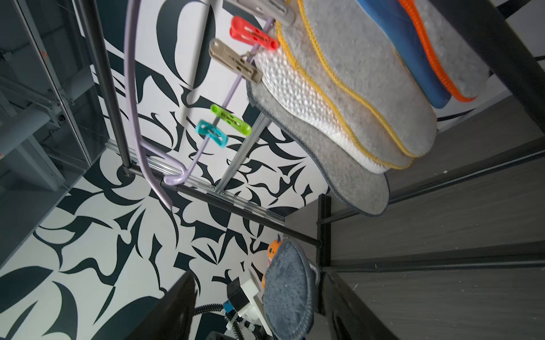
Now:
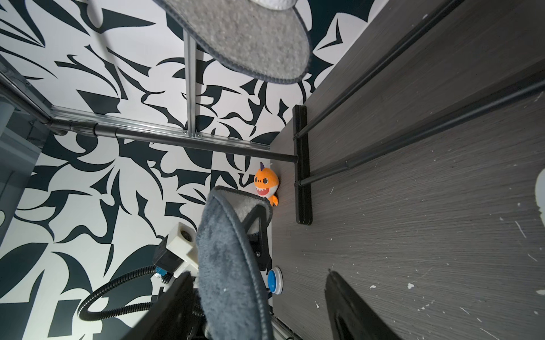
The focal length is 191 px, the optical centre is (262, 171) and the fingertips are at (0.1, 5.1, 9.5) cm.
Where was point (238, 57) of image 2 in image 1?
[348, 197]
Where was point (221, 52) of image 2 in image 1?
[340, 193]
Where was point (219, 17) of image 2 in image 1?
[344, 174]
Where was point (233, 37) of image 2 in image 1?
[348, 185]
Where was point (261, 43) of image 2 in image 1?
[362, 190]
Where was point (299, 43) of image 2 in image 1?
[383, 193]
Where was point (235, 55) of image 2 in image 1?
[347, 196]
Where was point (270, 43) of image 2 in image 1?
[367, 191]
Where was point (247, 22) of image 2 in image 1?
[357, 177]
